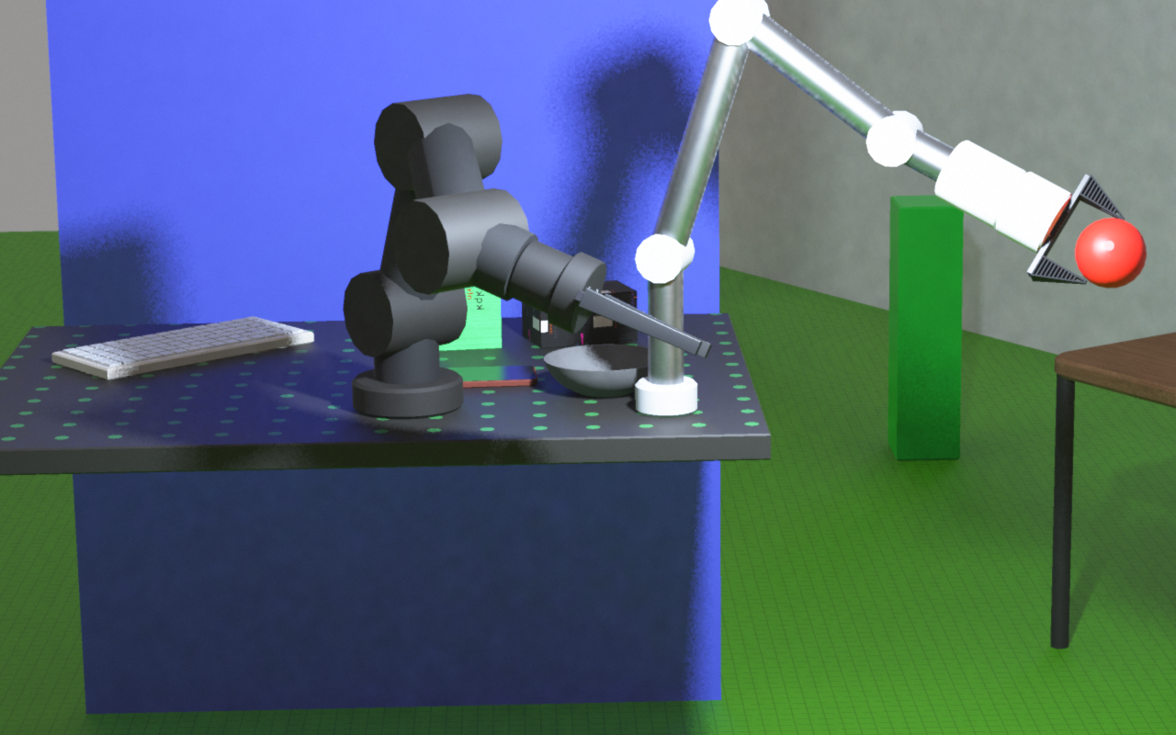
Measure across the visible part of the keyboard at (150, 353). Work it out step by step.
Physical size: about 30.0 cm
Opposite edges: (68, 368), (296, 328)
Apparent size = sqrt((296 - 68)^2 + (368 - 328)^2) = 231 px
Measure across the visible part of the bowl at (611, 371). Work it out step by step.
Physical size: about 11.4 cm
Opposite edges: (549, 371), (648, 371)
Apparent size = 648 - 549 = 99 px
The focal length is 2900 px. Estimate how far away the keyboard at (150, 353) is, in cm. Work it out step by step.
Depth = focal length * physical size / apparent size = 2900 * 30.0 / 231 = 376.6 cm
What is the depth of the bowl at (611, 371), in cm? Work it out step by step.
Depth = focal length * physical size / apparent size = 2900 * 11.4 / 99 = 333.9 cm
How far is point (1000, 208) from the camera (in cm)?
311.1
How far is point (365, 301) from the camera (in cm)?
326.5
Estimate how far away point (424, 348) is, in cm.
327.8
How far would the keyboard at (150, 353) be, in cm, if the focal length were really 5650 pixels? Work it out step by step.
Depth = focal length * physical size / apparent size = 5650 * 30.0 / 231 = 733.8 cm
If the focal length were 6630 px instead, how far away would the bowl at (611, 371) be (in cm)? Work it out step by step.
Depth = focal length * physical size / apparent size = 6630 * 11.4 / 99 = 763.5 cm
